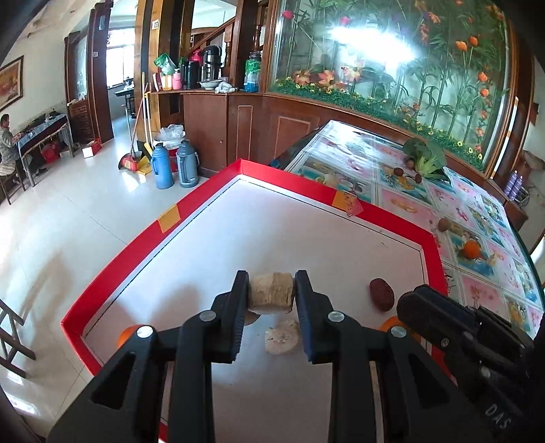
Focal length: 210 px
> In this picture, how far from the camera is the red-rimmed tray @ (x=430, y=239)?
7.7 inches
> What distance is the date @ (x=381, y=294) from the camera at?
5.8 inches
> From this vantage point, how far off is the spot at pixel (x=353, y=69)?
38.5 inches
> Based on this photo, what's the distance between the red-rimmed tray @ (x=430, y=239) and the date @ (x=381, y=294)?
4.7 inches
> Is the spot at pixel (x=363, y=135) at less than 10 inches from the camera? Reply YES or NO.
NO
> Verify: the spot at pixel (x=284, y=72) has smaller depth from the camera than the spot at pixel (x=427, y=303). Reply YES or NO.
NO
